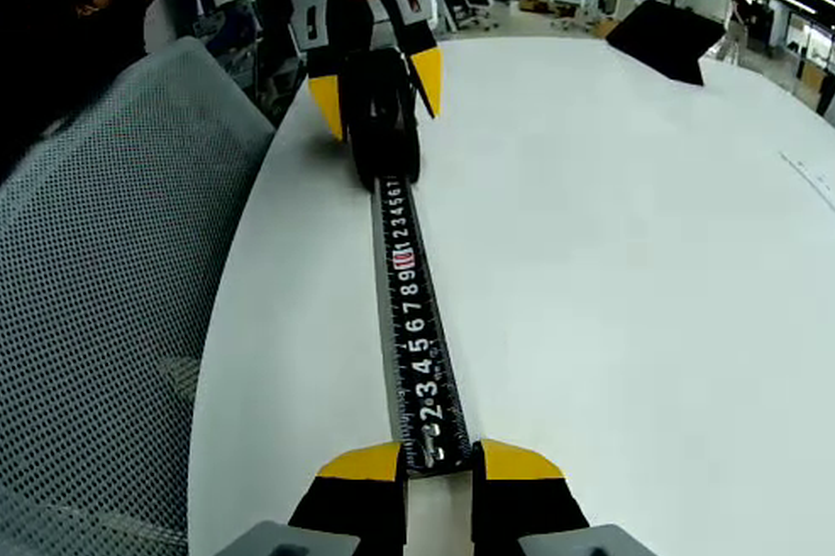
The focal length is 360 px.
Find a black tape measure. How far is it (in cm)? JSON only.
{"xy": [434, 438], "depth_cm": 11.5}
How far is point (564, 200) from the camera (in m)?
0.218
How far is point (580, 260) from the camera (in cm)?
18.4
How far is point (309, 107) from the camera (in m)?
0.366
